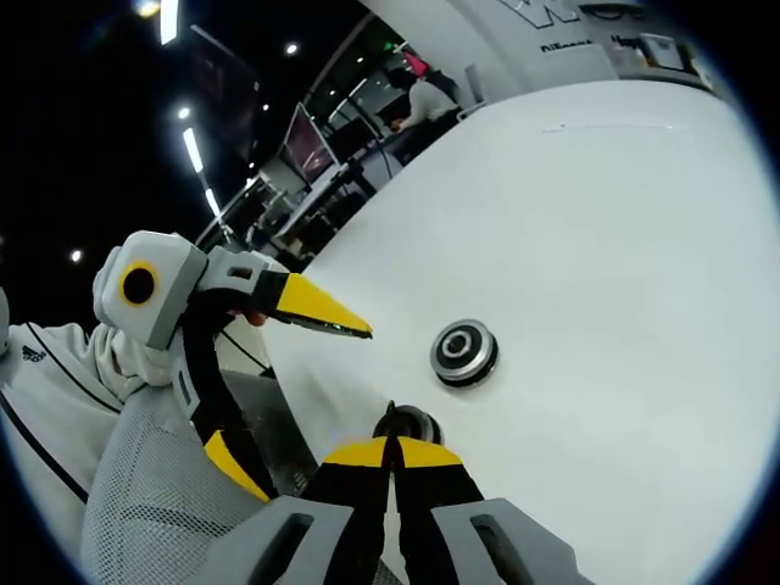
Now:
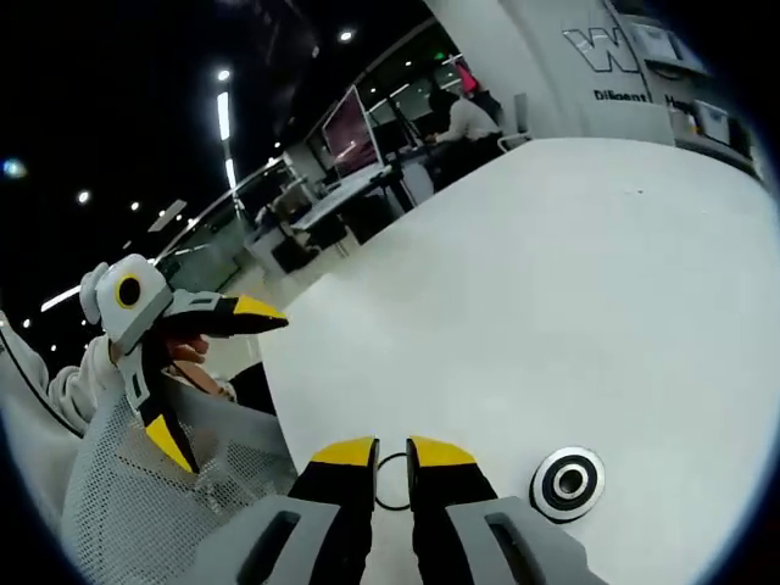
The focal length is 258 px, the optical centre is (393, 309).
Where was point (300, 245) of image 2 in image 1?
[294, 255]
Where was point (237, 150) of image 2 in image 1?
[213, 179]
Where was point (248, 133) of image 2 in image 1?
[219, 161]
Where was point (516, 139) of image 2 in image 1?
[472, 110]
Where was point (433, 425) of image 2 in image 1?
[376, 341]
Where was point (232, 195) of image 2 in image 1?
[218, 222]
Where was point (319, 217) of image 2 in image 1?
[294, 221]
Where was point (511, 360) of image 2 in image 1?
[430, 282]
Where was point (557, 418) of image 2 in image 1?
[463, 312]
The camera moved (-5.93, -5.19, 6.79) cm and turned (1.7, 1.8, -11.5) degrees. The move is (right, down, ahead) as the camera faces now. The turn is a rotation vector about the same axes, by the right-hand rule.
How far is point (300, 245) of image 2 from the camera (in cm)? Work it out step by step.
In image 1: (294, 255)
Lens distortion: small
With the camera's turn undone = (294, 255) rotated by (-1.7, -1.8, 11.5) degrees = (297, 243)
Shift in x = 297 - 300 = -3 px, too small to triangulate
Estimated depth ≈ 344.4 cm
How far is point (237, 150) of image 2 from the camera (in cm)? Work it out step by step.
In image 1: (213, 179)
Lens distortion: too large to triangulate
Estimated depth ≈ 324.4 cm
